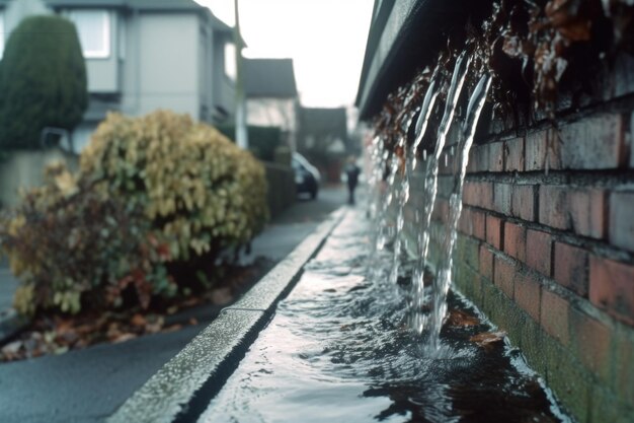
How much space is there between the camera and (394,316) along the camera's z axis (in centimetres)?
303

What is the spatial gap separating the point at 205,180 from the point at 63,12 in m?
19.6

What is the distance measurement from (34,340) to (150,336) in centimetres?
102

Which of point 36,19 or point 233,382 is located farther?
point 36,19

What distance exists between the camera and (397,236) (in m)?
4.36

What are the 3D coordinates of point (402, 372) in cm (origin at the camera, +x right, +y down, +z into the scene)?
(29, 54, 222)

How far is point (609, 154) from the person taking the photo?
1428mm

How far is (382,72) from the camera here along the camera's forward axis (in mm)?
3699

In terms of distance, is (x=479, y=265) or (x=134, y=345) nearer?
(x=479, y=265)

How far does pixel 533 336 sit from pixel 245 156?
603 cm

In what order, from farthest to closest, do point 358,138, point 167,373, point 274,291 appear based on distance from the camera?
point 358,138
point 274,291
point 167,373

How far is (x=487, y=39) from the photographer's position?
204cm

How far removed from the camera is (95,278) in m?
6.02

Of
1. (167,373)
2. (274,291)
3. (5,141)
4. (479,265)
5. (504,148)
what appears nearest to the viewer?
(167,373)

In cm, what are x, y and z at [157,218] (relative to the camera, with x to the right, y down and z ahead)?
(-159, 7, 657)

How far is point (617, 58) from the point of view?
54.6 inches

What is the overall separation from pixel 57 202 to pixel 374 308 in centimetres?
387

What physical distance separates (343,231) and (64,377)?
4.15 metres

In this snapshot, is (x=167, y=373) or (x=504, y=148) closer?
(x=167, y=373)

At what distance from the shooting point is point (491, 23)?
200 centimetres

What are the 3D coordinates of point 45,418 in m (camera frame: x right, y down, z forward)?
(-1.54, 1.17, 3.73)

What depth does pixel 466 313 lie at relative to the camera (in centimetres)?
289

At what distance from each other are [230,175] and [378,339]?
460cm
